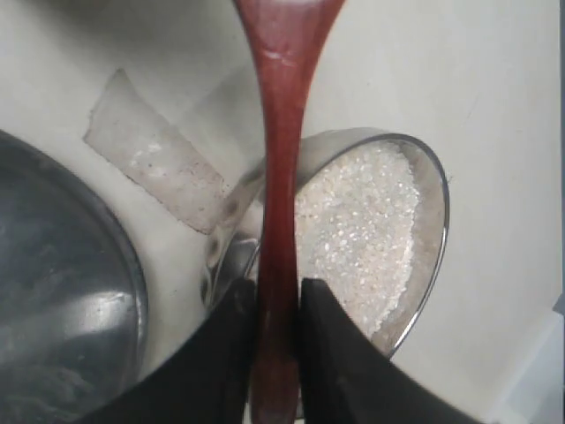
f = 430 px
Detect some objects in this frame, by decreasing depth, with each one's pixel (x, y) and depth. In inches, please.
1. white granules: [354, 219], 7.8 in
2. dark gray bowl: [73, 299], 7.2 in

